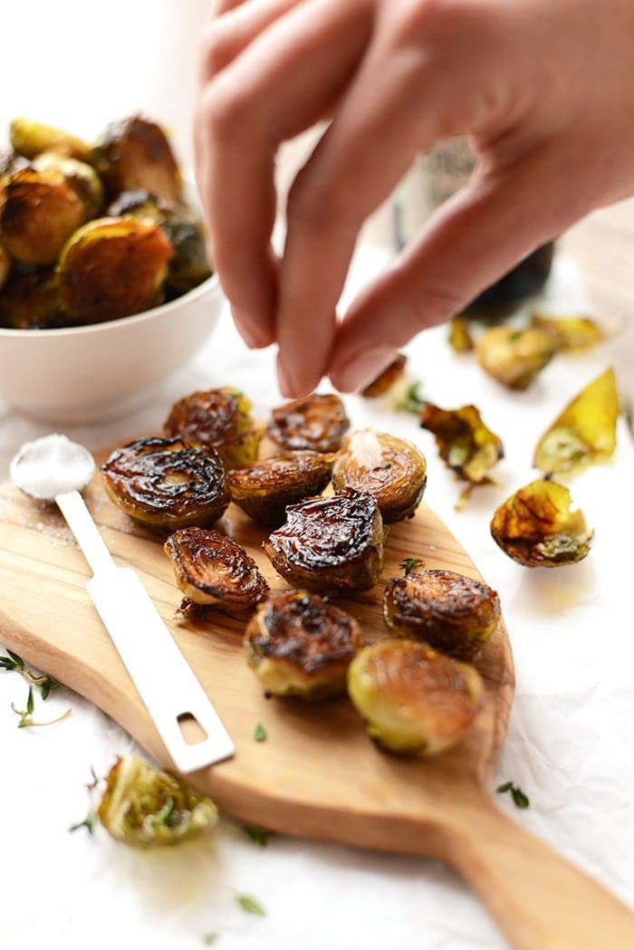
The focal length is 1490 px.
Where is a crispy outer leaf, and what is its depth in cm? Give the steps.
Location: (581, 429)
Edge pixels: (550, 471), (615, 380)
Apparent span = sqrt((615 - 550)^2 + (471 - 380)^2) = 112 px
True span: about 3.4 cm
Distance = focal length * true span / apparent span = 1490 * 3.4 / 112 = 45.2 cm
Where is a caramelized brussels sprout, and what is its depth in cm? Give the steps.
Location: (414, 696)
Edge pixels: (348, 671), (474, 719)
Apparent span = sqrt((474 - 348)^2 + (719 - 671)^2) = 135 px
True span: about 3.0 cm
Distance = focal length * true span / apparent span = 1490 * 3.0 / 135 = 33.1 cm
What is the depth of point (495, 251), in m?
0.344
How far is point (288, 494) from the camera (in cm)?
39.5
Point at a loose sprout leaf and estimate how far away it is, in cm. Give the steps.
Location: (541, 526)
Edge pixels: (496, 510), (590, 544)
Apparent span = sqrt((590 - 496)^2 + (544 - 510)^2) = 100 px
True span: about 2.7 cm
Distance = focal length * true span / apparent span = 1490 * 2.7 / 100 = 40.2 cm
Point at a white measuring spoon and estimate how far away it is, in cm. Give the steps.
Location: (127, 606)
Edge pixels: (35, 441), (209, 762)
Apparent span = sqrt((209 - 35)^2 + (762 - 441)^2) = 365 px
True span: about 9.1 cm
Distance = focal length * true span / apparent span = 1490 * 9.1 / 365 = 37.1 cm
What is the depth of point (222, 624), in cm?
37.1
